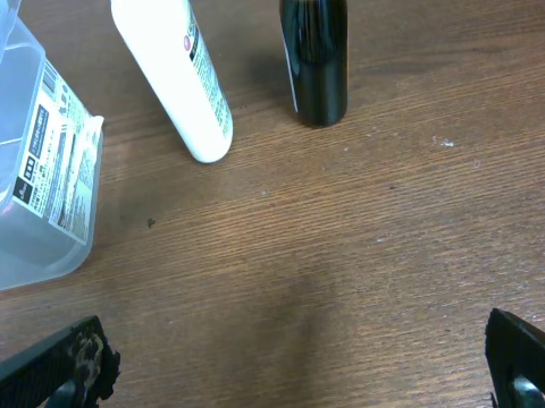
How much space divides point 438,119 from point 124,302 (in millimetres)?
207

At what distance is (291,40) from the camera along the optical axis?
0.18m

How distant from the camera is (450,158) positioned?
0.20 m

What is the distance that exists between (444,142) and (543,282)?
0.290ft

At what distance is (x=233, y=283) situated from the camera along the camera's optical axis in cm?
19.2

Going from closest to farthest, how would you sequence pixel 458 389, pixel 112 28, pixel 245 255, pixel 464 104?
pixel 458 389, pixel 245 255, pixel 464 104, pixel 112 28

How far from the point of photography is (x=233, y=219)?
21.0 cm

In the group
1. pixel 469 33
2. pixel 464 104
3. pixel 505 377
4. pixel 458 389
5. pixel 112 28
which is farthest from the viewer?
pixel 112 28

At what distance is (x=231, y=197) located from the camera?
216 millimetres

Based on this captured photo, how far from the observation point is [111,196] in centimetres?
23.2

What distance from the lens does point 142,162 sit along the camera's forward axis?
0.24 meters

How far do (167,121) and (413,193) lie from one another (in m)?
0.17

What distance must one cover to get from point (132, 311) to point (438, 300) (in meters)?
0.15

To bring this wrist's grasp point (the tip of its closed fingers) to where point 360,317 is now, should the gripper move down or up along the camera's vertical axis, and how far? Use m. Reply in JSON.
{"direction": "down", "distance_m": 0.019}

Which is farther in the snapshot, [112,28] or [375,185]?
[112,28]

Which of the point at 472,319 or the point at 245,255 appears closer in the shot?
the point at 472,319

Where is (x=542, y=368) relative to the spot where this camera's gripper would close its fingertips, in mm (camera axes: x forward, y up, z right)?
(-27, 3, 49)

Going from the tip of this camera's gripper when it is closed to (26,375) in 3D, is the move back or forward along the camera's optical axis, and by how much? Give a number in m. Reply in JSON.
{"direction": "back", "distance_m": 0.030}

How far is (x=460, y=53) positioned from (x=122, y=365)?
0.27 metres

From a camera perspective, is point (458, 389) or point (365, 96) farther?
point (365, 96)

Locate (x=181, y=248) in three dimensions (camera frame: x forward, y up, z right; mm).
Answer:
(206, -25, -51)

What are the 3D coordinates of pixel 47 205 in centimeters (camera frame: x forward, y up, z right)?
(17.0, -0.1, -10.3)

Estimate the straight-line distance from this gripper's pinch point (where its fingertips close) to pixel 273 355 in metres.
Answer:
0.09

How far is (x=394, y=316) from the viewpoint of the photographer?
17.0 centimetres

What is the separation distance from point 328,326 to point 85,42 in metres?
0.30

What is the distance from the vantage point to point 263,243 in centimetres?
19.9

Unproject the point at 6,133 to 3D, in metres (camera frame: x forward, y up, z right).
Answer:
(0.151, 0.029, -0.108)
